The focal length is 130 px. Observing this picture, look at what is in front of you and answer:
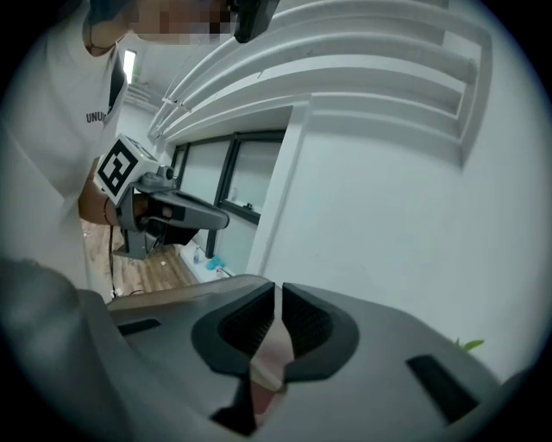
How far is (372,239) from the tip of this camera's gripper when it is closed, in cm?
62.0

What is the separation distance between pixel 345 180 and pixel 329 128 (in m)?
0.365

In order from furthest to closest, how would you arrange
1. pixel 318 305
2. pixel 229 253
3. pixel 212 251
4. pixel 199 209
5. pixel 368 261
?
pixel 212 251, pixel 229 253, pixel 368 261, pixel 199 209, pixel 318 305

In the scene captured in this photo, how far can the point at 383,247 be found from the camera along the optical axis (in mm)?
489

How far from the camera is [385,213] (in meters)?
0.502

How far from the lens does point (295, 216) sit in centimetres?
75.0

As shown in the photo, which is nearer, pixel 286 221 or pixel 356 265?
pixel 356 265

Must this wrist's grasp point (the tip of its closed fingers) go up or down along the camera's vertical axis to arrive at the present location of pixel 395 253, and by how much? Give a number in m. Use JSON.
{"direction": "down", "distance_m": 0.111}

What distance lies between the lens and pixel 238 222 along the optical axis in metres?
1.336

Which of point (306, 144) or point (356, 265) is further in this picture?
point (306, 144)

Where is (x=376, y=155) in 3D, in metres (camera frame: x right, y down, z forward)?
(0.525, -0.321, 0.544)

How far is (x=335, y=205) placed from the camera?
640 mm

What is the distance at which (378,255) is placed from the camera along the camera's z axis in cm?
49.7

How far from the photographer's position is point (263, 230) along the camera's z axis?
2.638 ft

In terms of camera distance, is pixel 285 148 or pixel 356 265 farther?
pixel 285 148

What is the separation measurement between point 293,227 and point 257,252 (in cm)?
28.7

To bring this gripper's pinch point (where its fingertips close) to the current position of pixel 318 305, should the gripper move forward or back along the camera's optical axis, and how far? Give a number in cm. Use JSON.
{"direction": "back", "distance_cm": 4.2}

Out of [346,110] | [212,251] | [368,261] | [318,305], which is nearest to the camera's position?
[318,305]

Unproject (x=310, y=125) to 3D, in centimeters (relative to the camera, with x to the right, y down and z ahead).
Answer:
(22.6, -59.5, 73.0)

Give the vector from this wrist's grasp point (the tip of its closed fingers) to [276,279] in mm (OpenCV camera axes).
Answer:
(9, 336, 660)

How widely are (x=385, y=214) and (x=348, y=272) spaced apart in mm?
328

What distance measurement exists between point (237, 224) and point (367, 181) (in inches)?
47.00

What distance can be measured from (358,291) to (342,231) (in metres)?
0.305

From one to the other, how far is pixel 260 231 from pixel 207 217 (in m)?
0.655

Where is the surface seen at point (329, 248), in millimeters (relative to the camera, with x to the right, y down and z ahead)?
(271, 159, 628)

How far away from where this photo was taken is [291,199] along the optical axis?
77.1 cm

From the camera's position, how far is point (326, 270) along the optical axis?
61.7 cm
